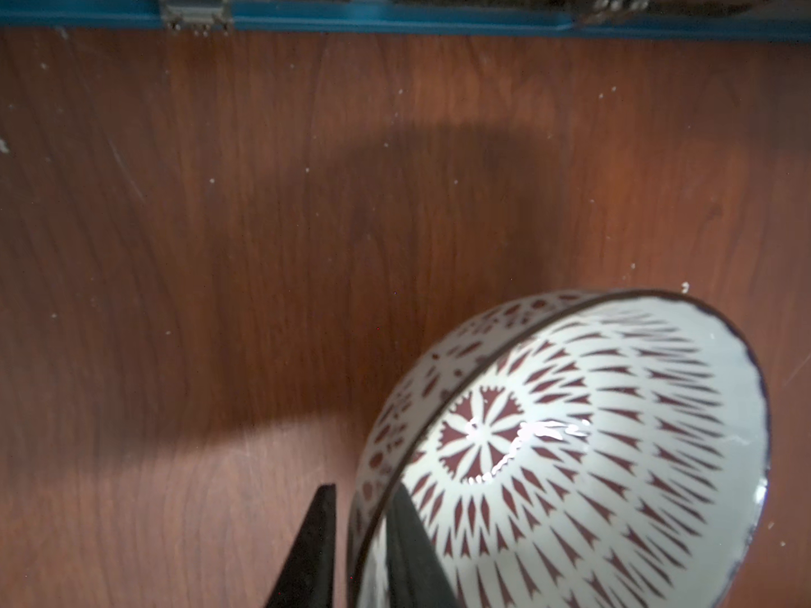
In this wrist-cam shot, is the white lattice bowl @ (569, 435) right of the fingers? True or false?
true

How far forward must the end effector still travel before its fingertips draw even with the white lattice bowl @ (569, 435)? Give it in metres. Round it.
approx. 0.03 m

